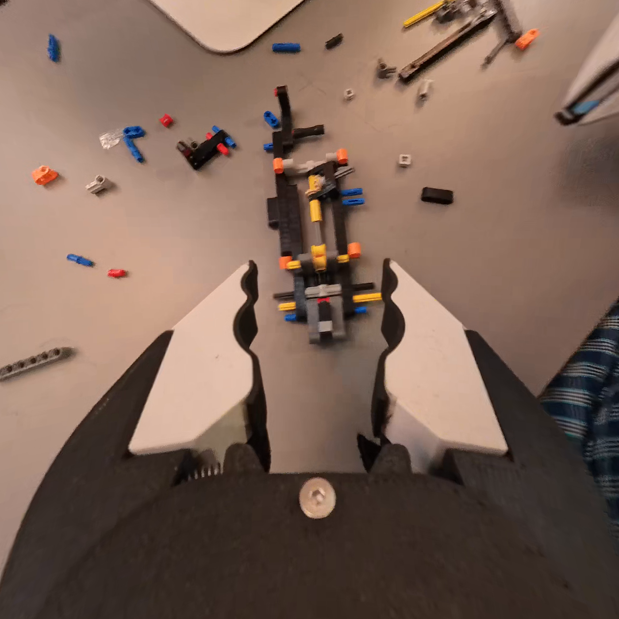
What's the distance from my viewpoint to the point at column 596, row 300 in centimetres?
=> About 20 cm
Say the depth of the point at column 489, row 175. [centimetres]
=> About 22 cm
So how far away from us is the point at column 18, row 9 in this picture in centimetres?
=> About 26 cm
